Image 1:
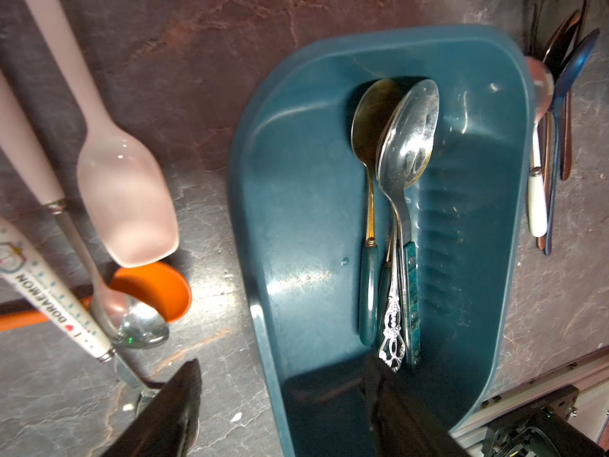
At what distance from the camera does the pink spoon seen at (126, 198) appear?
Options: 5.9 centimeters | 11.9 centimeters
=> 11.9 centimeters
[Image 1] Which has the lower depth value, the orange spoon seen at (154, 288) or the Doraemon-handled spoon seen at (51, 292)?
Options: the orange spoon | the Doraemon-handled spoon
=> the Doraemon-handled spoon
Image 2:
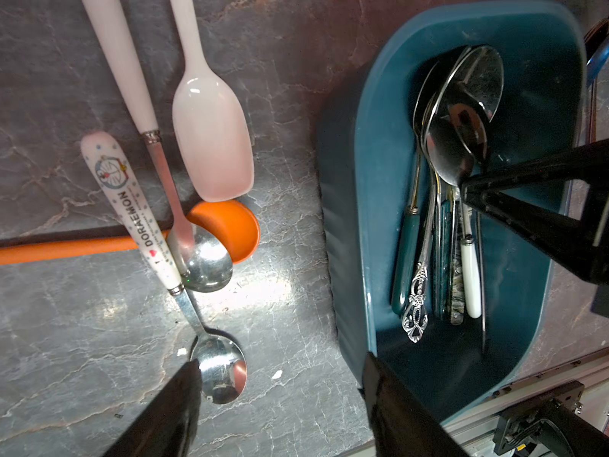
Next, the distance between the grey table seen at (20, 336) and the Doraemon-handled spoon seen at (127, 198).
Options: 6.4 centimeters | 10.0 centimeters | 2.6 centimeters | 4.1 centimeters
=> 10.0 centimeters
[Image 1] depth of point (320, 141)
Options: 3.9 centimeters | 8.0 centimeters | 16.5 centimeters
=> 16.5 centimeters
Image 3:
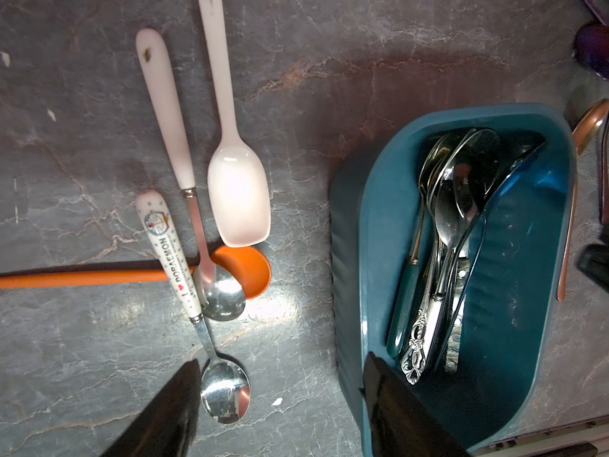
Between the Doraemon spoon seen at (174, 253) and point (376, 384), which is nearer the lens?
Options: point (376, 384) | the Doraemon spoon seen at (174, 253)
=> point (376, 384)
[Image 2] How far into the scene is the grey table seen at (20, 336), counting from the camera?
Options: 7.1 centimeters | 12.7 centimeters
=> 12.7 centimeters
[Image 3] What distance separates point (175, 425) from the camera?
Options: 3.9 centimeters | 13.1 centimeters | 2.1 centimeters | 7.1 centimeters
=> 7.1 centimeters
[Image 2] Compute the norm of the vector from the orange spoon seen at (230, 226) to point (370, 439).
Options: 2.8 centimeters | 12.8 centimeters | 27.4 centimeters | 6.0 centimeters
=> 27.4 centimeters
